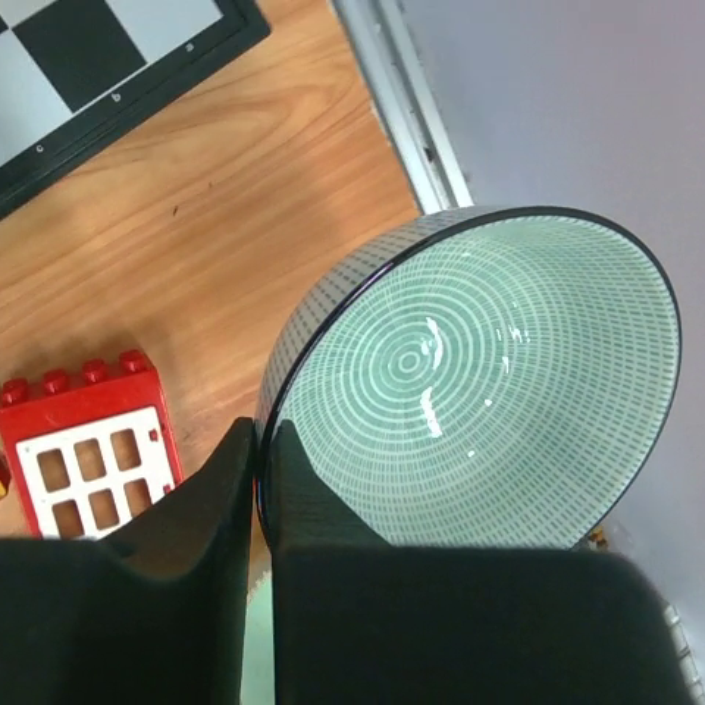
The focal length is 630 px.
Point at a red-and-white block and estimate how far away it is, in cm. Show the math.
Pixel: (60, 411)
Edges: (12, 469), (170, 430)
Apparent size = √((170 − 12)² + (469 − 430)²) = 163 px
Real size ≈ 6.1 cm
Depth = focal length × real size ÷ apparent size = 630 × 6.1 ÷ 163 = 23.6 cm
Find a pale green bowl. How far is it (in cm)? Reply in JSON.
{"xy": [472, 381], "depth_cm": 17.9}
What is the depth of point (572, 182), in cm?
29.2
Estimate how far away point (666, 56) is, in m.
0.219
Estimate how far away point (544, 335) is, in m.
0.169
